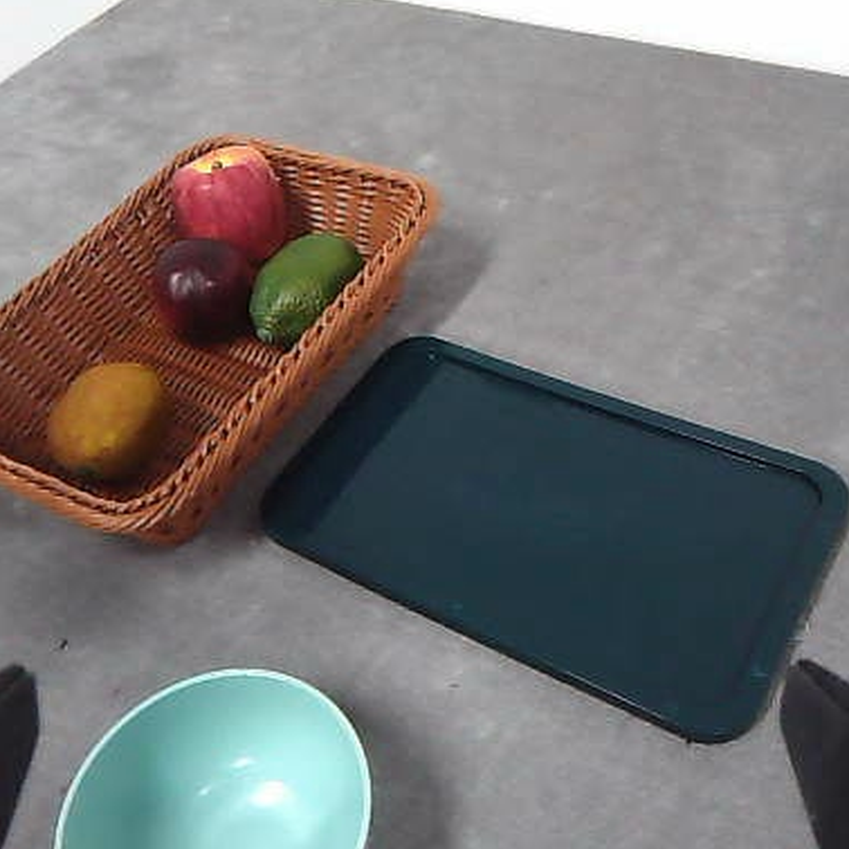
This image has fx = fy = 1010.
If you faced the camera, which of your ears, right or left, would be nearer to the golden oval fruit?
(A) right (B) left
(A) right
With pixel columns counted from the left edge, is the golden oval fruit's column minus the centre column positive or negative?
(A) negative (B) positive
(A) negative
